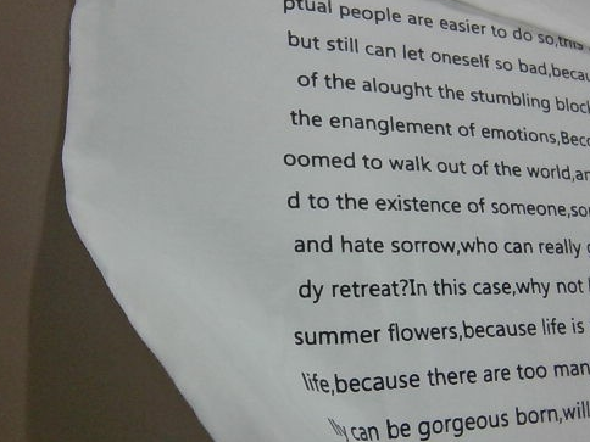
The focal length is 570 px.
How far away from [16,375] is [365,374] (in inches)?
6.07

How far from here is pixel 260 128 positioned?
11.39 inches

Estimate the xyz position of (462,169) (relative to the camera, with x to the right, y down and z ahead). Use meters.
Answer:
(0.094, -0.029, 0.320)

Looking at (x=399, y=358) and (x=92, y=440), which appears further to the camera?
(x=399, y=358)

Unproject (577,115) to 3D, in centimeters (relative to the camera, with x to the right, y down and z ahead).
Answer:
(17.5, -6.6, 35.7)

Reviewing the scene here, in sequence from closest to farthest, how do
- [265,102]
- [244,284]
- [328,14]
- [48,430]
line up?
[48,430] < [244,284] < [265,102] < [328,14]

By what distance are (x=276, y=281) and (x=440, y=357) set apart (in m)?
0.09

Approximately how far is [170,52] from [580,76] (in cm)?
25.9

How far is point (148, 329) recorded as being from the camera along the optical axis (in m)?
0.24

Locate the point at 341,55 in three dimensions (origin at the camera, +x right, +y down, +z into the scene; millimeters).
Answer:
(26, -91, 314)

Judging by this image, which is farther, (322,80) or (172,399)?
(322,80)

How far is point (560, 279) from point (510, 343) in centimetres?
5.2

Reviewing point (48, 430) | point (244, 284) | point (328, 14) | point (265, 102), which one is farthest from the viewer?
point (328, 14)

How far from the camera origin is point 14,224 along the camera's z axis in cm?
24.3

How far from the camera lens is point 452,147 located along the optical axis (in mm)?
321

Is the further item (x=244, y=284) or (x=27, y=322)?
(x=244, y=284)

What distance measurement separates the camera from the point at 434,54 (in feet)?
1.10

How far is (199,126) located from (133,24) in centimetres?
6.1

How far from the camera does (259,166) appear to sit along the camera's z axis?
28.4 centimetres

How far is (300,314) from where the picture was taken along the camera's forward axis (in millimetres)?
270

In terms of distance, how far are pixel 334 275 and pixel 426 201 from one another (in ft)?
0.23

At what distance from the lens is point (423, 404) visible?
0.906 feet

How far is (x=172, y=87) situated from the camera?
28.1 cm
